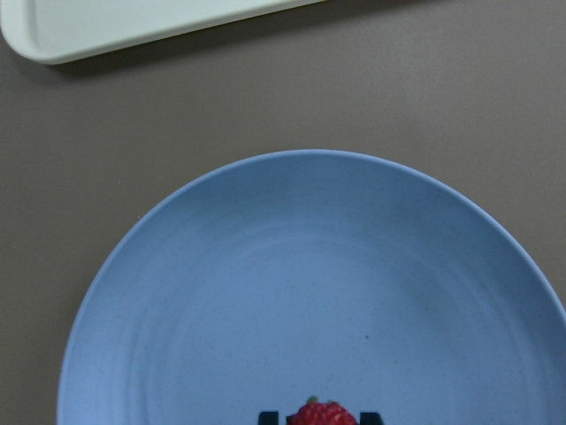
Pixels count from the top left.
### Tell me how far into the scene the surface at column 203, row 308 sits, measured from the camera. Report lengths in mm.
It's roughly 206 mm from the lens.

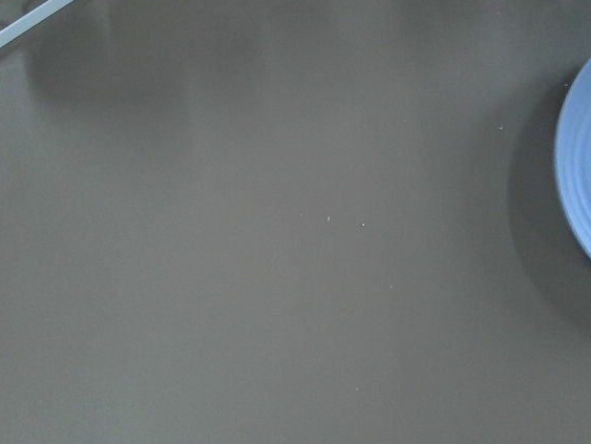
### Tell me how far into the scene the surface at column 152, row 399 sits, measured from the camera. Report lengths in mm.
It's roughly 367 mm from the lens.

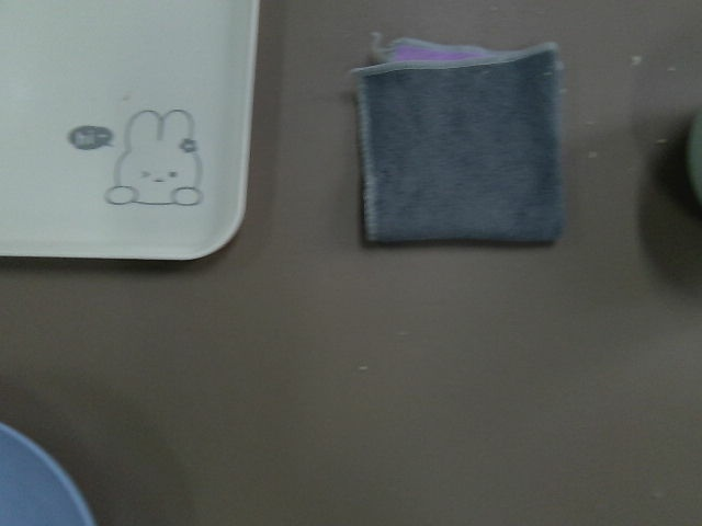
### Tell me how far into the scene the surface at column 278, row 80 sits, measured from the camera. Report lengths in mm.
It's roughly 333 mm from the lens.

